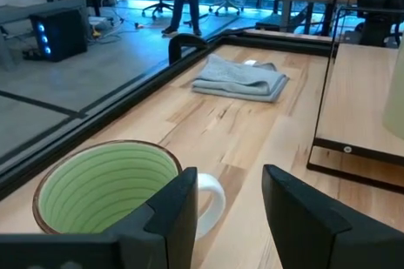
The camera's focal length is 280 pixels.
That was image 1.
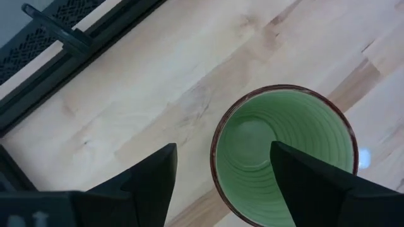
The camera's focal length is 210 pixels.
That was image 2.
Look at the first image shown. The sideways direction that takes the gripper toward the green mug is left.
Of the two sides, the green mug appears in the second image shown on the right.
